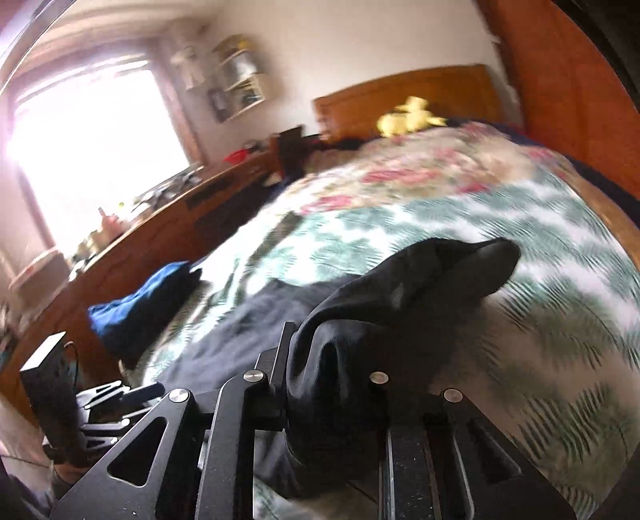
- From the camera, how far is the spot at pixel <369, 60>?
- 1373 millimeters
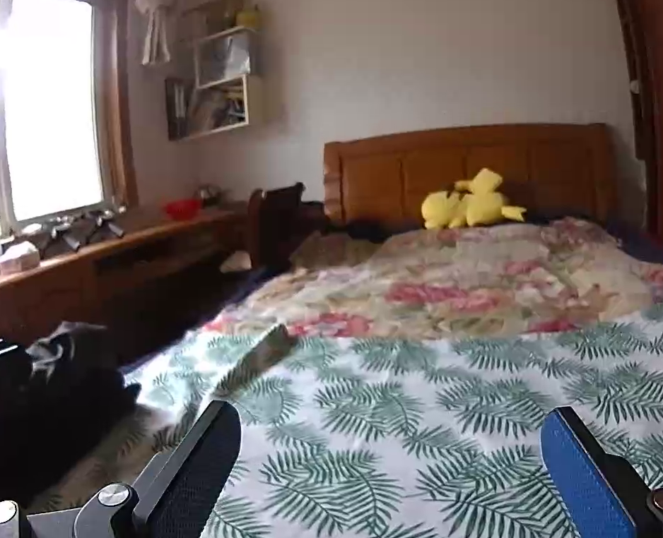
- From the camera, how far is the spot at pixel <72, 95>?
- 1741 millimeters
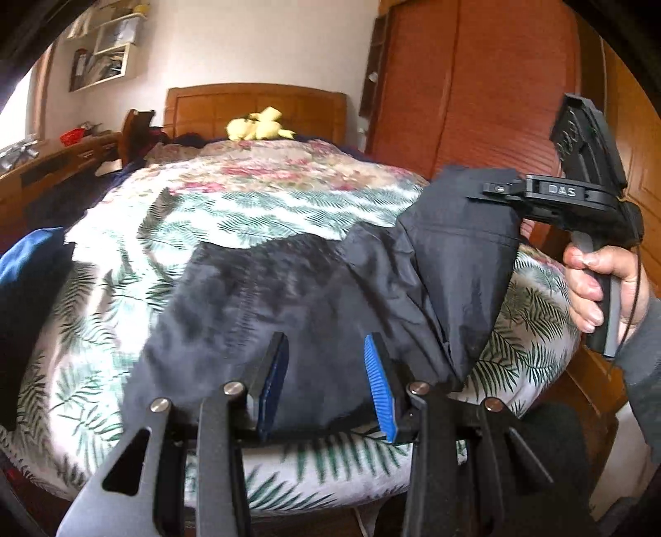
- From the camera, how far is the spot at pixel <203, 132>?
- 1476 millimeters
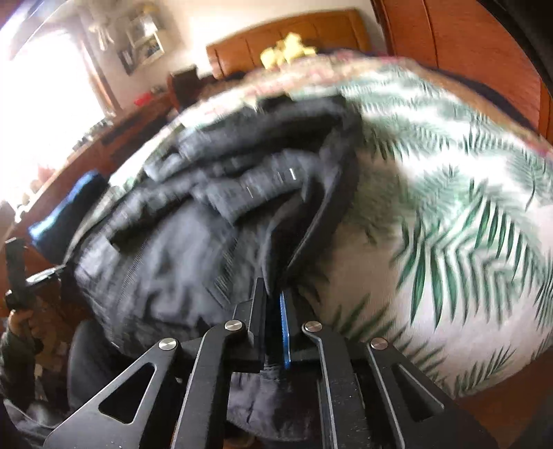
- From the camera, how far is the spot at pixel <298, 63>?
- 1192 millimeters
